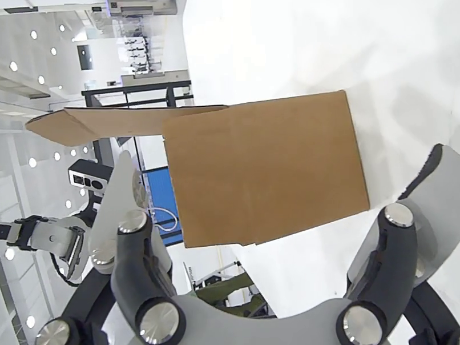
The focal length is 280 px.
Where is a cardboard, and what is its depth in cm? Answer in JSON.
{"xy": [263, 171], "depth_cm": 16.0}
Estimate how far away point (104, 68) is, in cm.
487.0
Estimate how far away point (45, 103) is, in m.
4.896
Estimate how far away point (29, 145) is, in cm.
458.8
